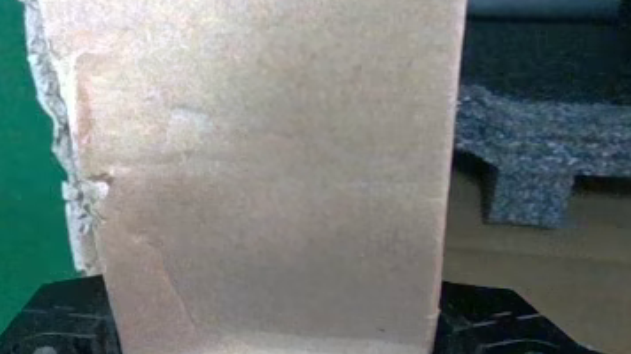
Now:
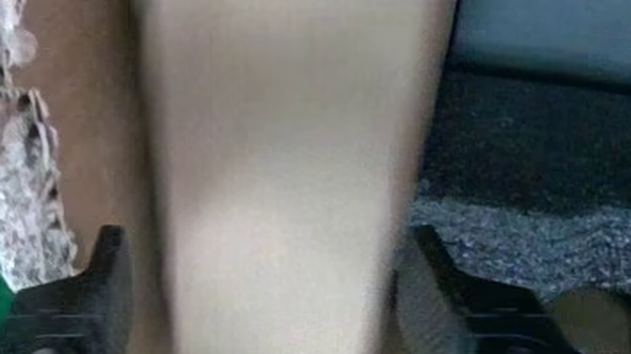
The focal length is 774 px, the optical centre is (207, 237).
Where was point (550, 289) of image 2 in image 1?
hidden
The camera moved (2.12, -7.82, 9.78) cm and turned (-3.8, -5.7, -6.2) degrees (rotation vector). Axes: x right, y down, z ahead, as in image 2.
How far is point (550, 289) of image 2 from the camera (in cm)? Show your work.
In image 1: hidden, so can't triangulate
Depth ≈ 29.4 cm
